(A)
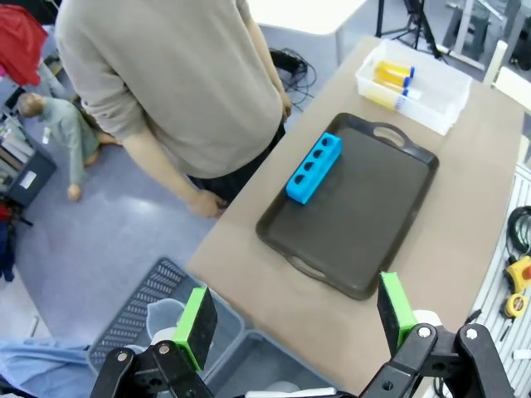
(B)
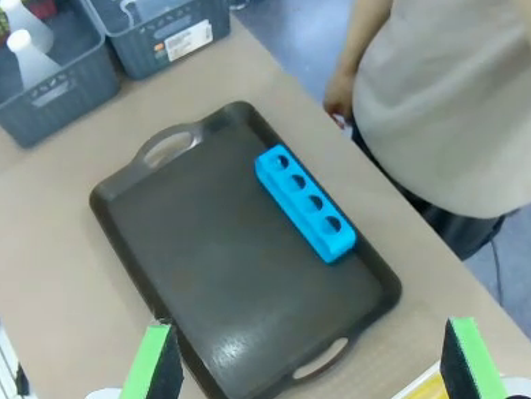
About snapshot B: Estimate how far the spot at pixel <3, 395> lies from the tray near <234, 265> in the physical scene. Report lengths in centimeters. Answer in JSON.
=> {"value_cm": 49}
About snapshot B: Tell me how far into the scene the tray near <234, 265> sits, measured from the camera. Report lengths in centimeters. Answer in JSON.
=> {"value_cm": 67}
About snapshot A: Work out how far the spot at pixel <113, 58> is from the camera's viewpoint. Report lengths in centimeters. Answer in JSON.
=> {"value_cm": 44}
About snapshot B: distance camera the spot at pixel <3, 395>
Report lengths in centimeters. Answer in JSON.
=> {"value_cm": 74}
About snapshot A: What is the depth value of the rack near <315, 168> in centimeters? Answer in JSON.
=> {"value_cm": 65}
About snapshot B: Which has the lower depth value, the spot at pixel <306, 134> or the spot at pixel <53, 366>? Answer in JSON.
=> {"value": "spot at pixel <53, 366>"}
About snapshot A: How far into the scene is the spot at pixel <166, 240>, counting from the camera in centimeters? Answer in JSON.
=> {"value_cm": 174}
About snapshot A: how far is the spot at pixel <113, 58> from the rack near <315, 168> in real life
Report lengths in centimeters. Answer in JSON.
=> {"value_cm": 46}
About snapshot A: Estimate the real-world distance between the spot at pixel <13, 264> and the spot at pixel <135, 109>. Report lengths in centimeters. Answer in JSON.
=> {"value_cm": 251}
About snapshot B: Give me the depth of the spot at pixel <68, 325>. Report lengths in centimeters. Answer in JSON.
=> {"value_cm": 65}
